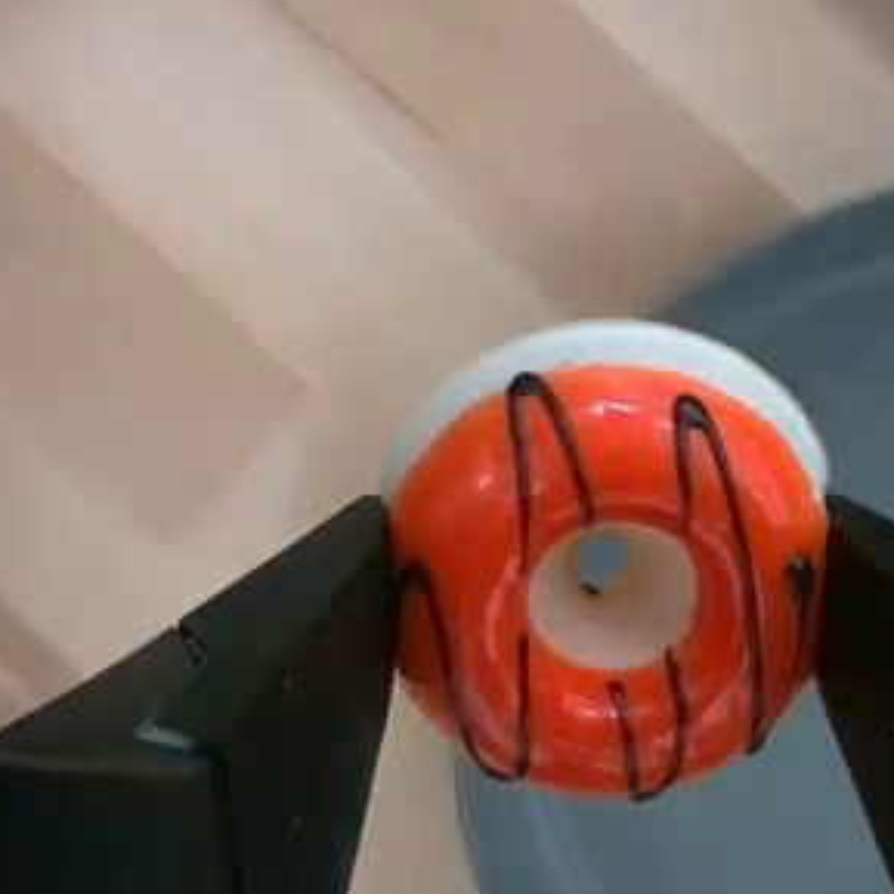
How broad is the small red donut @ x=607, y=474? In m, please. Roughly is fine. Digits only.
0.04
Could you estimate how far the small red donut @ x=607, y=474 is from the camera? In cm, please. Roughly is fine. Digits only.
9
